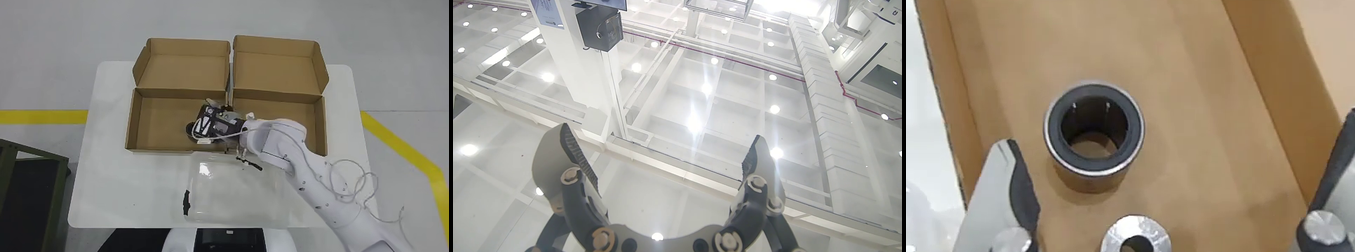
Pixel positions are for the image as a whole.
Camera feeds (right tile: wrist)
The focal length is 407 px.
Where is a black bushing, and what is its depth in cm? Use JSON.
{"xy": [1096, 133], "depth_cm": 25.6}
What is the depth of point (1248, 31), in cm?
30.2
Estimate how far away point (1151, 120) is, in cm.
28.6
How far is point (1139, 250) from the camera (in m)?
0.255
